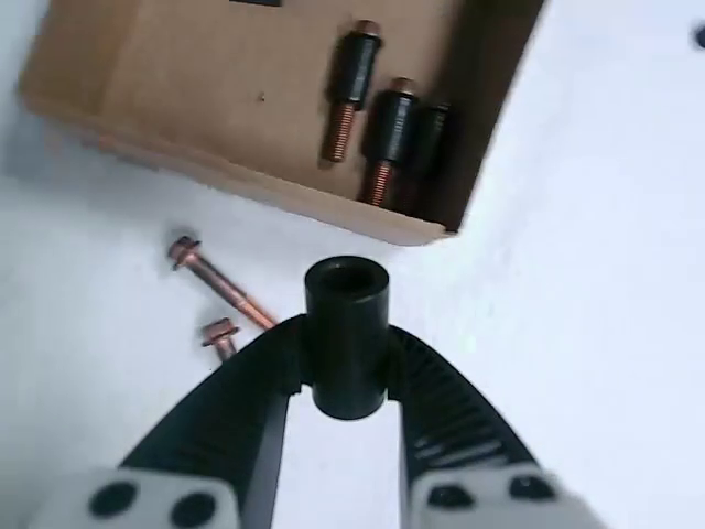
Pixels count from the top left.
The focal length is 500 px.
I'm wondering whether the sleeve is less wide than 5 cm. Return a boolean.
True
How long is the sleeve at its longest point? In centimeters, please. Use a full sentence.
Measured along its longest side, the sleeve is about 4.4 cm.
